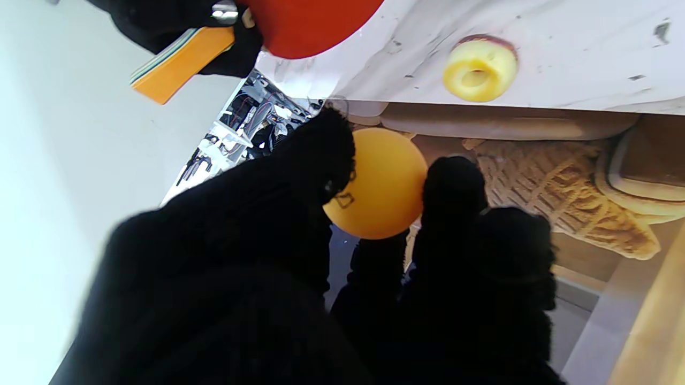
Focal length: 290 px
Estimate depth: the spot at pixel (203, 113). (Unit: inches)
About 40.6 inches.
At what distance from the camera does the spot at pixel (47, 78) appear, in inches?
26.4 inches from the camera.
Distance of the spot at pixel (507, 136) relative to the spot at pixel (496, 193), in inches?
Somewhere around 4.5 inches.
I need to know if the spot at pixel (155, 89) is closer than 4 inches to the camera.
Nope
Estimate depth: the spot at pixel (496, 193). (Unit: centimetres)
49.4 centimetres or so.
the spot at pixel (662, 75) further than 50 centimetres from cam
Nope
